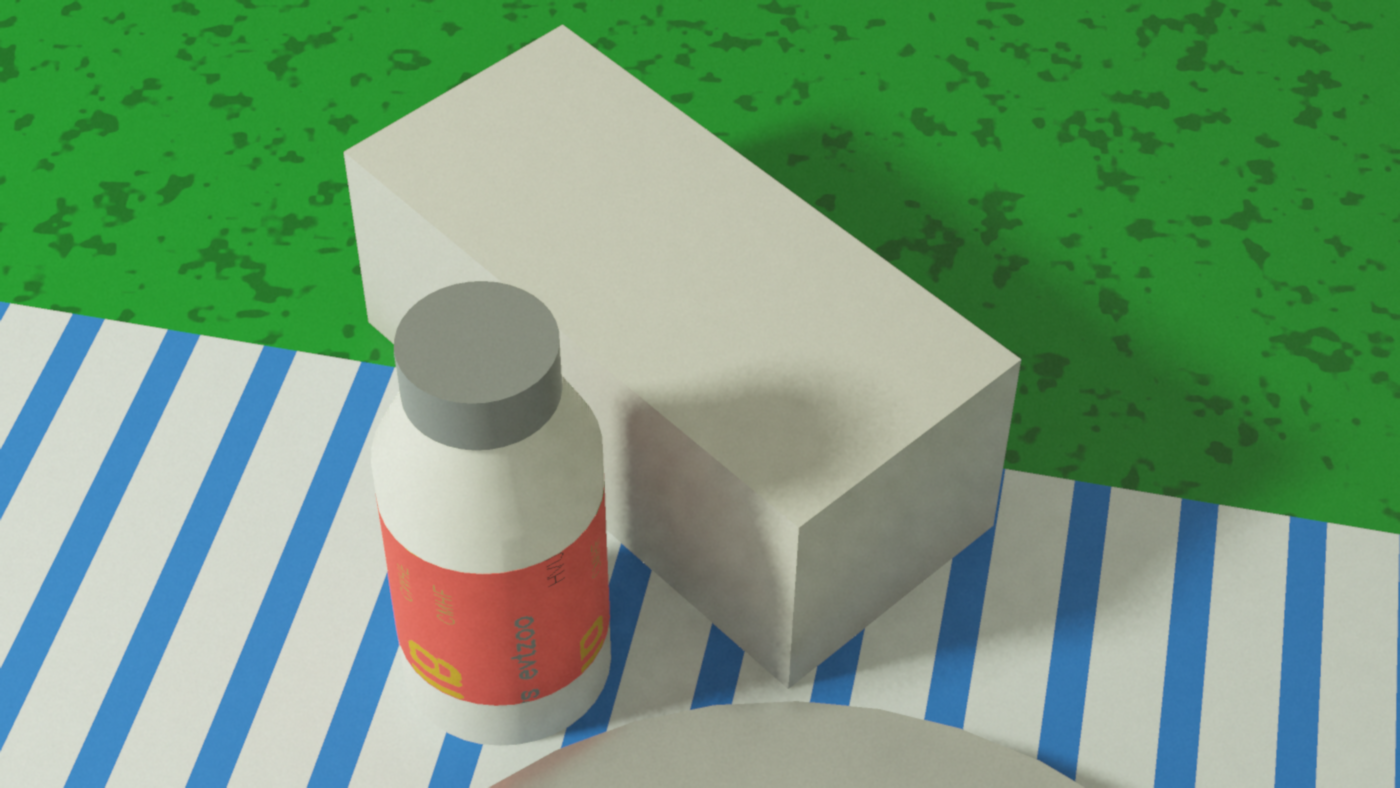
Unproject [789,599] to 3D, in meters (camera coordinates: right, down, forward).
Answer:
(0.018, 0.041, 0.468)

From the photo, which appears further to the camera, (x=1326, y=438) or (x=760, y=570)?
(x=1326, y=438)

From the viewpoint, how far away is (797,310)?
48.7 cm

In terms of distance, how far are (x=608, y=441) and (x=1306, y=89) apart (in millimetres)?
238

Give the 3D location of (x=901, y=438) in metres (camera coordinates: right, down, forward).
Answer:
(0.040, 0.009, 0.464)

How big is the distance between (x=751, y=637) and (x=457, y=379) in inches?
4.27

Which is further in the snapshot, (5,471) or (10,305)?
(10,305)

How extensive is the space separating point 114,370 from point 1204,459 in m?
0.255

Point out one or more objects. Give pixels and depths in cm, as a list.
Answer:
- block (702, 343): 48.0 cm

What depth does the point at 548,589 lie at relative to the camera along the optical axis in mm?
446

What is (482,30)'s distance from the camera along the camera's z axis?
2.071 ft

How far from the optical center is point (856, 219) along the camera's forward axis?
0.584 meters

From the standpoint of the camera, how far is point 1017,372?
0.481 m

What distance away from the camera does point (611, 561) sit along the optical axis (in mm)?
513

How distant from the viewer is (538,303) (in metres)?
0.426

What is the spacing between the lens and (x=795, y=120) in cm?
60.8

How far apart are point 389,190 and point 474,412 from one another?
112 millimetres

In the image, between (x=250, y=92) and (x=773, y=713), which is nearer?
(x=773, y=713)
